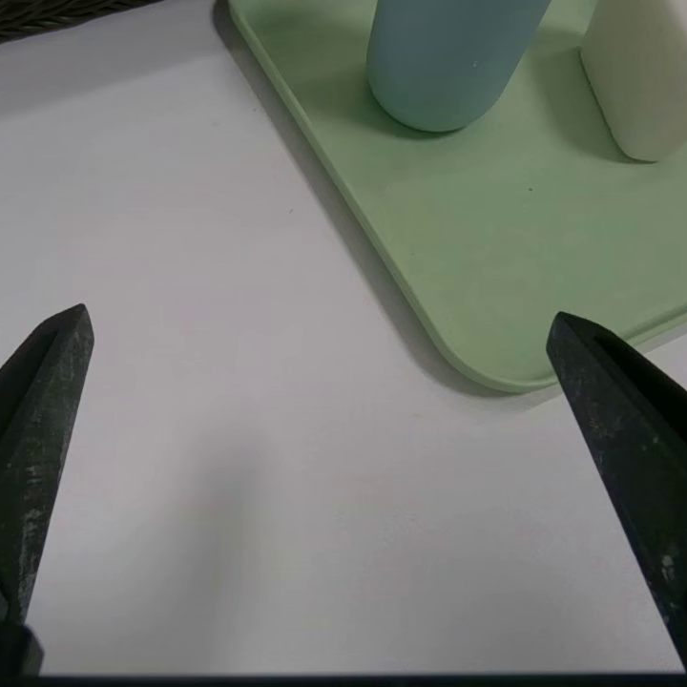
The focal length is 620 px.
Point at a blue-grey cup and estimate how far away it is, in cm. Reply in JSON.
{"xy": [447, 44], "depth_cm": 24.7}
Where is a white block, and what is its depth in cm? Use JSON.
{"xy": [663, 49], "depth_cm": 26.1}
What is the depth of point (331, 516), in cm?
21.8
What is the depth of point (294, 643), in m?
0.200
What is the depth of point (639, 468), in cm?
9.2
